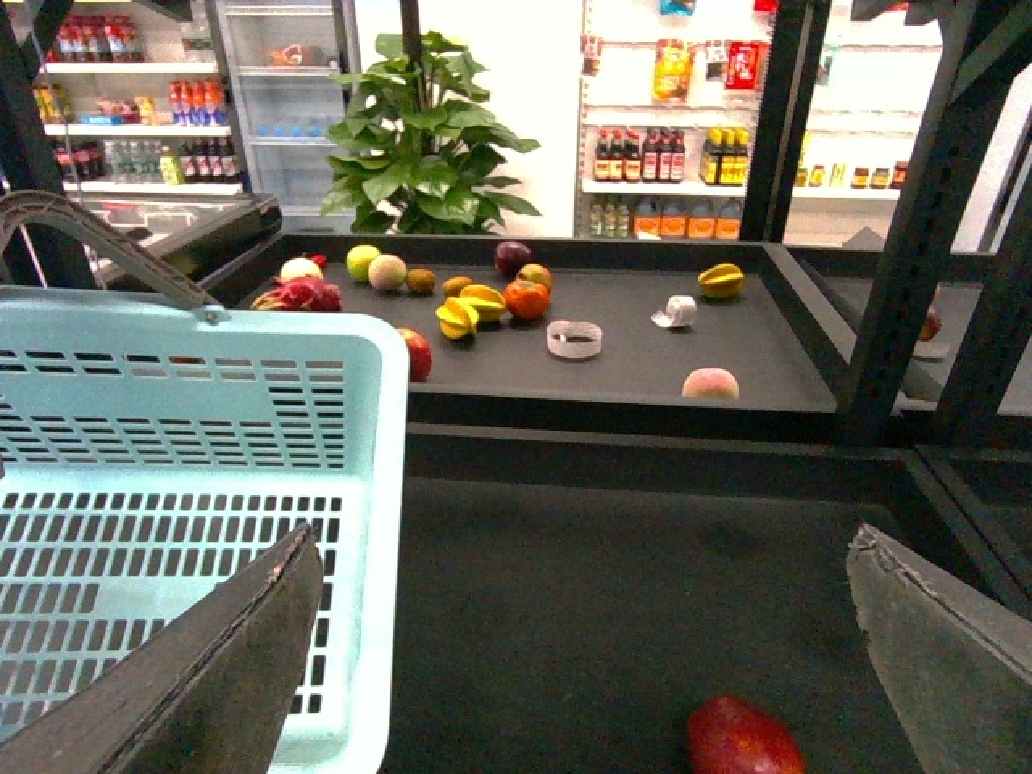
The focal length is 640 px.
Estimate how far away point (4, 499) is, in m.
0.51
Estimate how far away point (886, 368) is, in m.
0.75
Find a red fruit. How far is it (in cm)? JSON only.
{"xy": [742, 737], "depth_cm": 46.4}
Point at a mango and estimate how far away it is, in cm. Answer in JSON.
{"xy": [486, 299], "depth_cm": 122.7}
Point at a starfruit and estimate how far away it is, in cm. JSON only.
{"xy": [458, 320], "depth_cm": 115.8}
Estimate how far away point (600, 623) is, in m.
0.63
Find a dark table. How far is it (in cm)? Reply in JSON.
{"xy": [644, 647], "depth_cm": 60.3}
